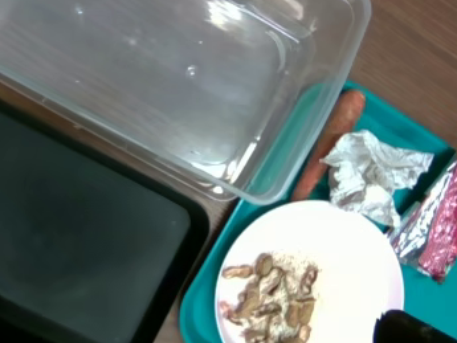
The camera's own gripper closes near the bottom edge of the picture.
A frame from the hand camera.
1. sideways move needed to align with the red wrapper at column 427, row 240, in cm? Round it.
Just about 24 centimetres to the right.
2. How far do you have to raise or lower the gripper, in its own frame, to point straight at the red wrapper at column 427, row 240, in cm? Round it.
Move the gripper 16 centimetres down.
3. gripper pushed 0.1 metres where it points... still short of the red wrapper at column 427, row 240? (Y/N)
Y.
